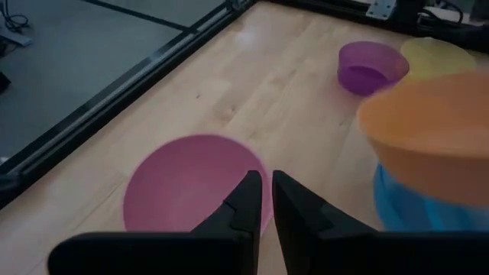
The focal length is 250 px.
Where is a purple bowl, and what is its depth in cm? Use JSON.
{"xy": [370, 66], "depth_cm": 48.4}
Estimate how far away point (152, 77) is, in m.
0.446
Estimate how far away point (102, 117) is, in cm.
38.6
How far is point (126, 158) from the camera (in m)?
0.353
